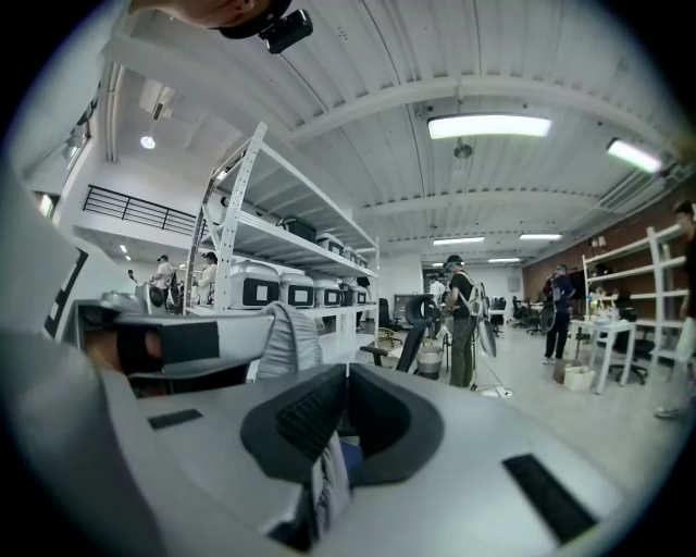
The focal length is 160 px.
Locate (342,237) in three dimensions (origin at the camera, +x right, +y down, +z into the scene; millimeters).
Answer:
(-93, -528, 1968)

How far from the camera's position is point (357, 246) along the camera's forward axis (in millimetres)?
2310

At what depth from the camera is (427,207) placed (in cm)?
255.0

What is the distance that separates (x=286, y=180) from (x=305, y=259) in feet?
2.03

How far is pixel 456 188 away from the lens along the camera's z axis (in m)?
2.16

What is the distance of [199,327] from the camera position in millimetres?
62

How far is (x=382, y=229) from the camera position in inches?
156.64

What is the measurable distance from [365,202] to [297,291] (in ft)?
8.11

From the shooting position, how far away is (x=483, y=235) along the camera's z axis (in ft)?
11.64

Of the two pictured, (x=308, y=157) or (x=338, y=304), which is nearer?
(x=338, y=304)

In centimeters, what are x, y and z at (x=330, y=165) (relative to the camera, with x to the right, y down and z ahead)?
(-26.8, -157.4, 196.7)

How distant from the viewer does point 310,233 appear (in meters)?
1.16

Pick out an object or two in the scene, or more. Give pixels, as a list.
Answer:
- clothing [325, 479]

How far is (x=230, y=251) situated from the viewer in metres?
0.54

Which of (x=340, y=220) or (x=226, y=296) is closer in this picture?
(x=226, y=296)

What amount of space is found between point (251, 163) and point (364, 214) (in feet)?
8.76

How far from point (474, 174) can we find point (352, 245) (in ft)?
6.91

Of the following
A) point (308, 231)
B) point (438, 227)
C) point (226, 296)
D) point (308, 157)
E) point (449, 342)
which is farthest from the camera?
point (438, 227)
